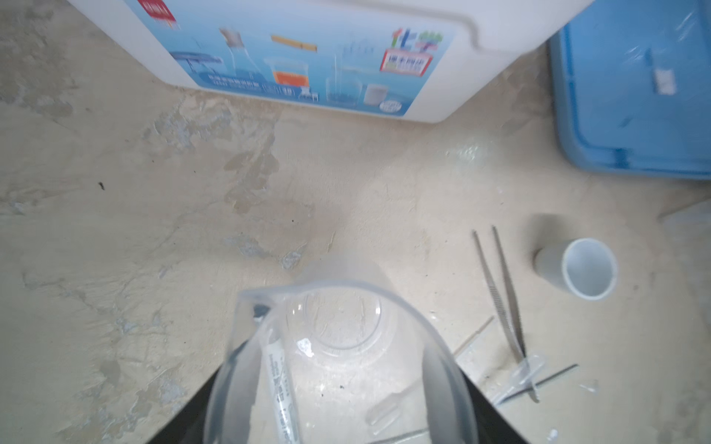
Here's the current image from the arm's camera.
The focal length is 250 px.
Input: Which is the far one, point (619, 150) or point (346, 76)?
Output: The farther one is point (619, 150).
Input: How long would a straight line from point (619, 150) to point (346, 76) be, in inches?
Output: Just about 11.2 inches.
Input: depth from camera for point (519, 214)
Use inches.
Output: Its depth is about 9.4 inches.
Input: Quick one: depth of point (90, 57), in inches?
Output: The depth is 9.1 inches.
